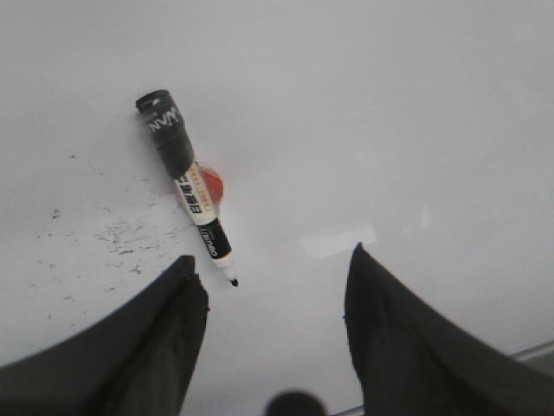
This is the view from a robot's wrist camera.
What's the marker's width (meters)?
0.018 metres
